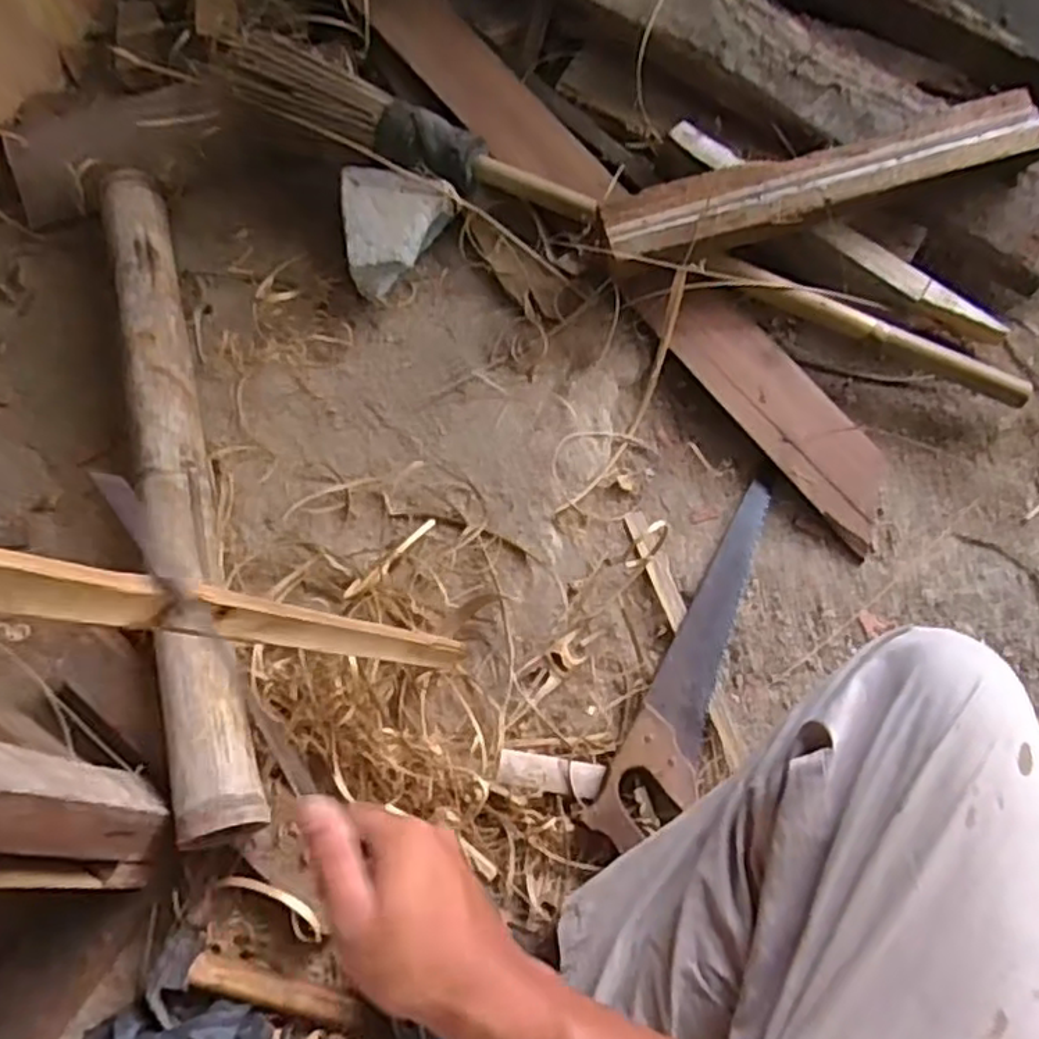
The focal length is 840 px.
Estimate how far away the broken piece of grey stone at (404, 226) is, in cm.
88.7
